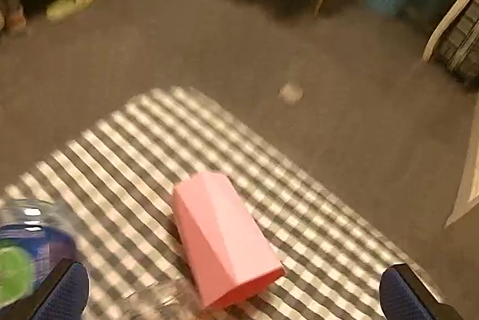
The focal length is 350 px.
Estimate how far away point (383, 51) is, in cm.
165.0
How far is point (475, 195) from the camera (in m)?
1.003
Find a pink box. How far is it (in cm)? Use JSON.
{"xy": [234, 263], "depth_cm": 22.3}
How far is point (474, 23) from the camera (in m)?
1.452
